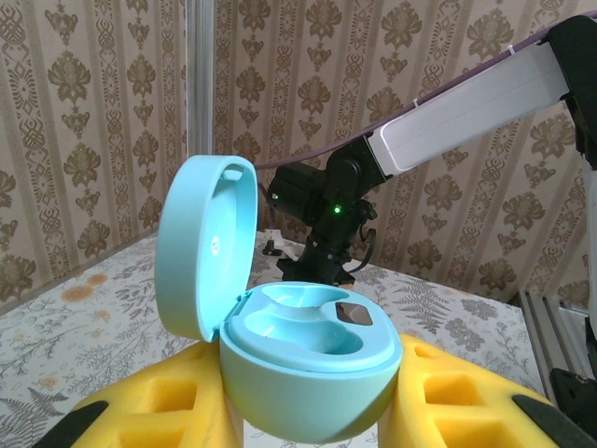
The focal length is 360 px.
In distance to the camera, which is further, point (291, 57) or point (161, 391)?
point (291, 57)

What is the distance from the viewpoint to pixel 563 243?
0.639 metres

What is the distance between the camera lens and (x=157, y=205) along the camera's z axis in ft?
2.572

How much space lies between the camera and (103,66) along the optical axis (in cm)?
57.7

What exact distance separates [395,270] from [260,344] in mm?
742

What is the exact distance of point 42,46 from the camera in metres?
0.487

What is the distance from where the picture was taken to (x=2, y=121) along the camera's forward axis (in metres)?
0.467

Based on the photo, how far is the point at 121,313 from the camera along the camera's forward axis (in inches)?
20.45

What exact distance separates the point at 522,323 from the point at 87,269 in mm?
736

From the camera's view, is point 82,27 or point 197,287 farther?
point 82,27

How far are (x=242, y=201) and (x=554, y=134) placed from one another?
0.662 m

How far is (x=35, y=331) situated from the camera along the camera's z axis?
469 mm

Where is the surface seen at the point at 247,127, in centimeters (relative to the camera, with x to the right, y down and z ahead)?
(-11.7, -21.1, 79.0)

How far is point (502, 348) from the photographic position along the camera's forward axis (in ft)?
1.789

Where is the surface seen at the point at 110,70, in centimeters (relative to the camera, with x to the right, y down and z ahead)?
(-31.4, -25.3, 59.1)

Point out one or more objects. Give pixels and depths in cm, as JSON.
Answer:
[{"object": "pale teal charging case", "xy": [281, 393], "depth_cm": 6.9}]

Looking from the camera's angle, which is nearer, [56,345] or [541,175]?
[56,345]
